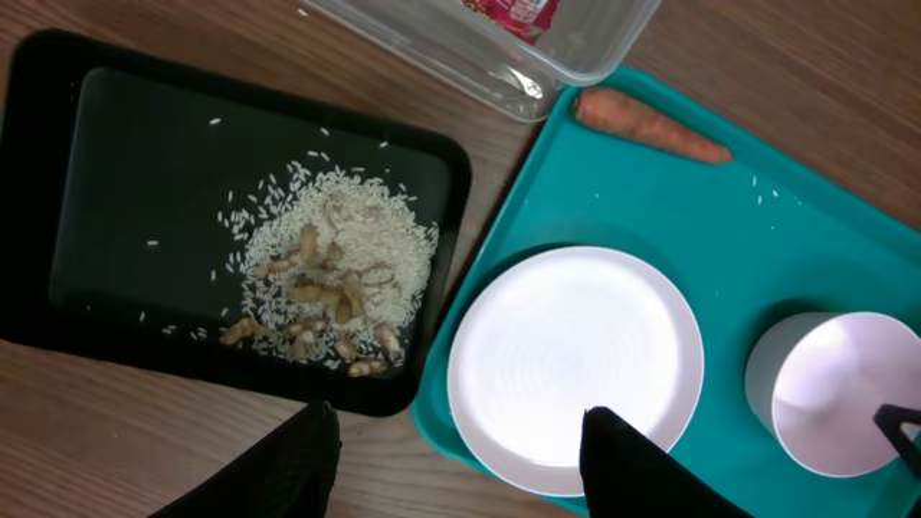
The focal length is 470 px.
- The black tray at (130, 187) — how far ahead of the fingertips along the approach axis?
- It's 22.7 centimeters.
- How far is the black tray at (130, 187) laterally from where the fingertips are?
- My estimate is 22.1 centimeters left.
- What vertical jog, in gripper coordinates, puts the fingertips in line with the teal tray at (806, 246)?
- You'd move 7.4 centimeters down.
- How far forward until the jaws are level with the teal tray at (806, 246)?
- Approximately 25.3 centimeters.
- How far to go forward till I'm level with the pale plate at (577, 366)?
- Close to 20.7 centimeters.
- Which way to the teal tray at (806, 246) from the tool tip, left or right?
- Right, I think.
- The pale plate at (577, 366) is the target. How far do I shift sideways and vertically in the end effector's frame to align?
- Shift 8.6 centimeters right and 15.1 centimeters down.
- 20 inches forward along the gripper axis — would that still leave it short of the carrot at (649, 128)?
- No.
